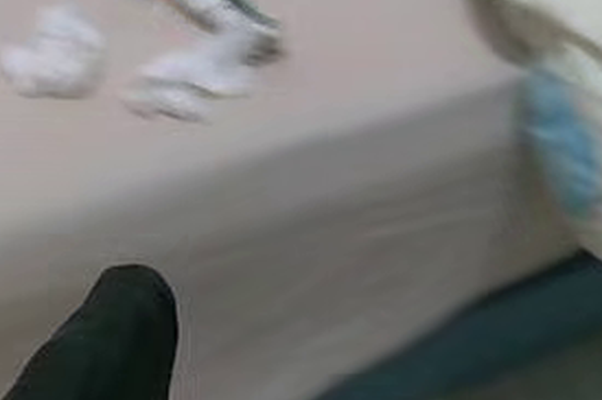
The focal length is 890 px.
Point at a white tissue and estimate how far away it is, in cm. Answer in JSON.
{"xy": [58, 62], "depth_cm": 53.8}
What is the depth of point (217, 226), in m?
0.54
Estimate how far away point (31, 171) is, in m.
0.50
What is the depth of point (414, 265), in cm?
63.5
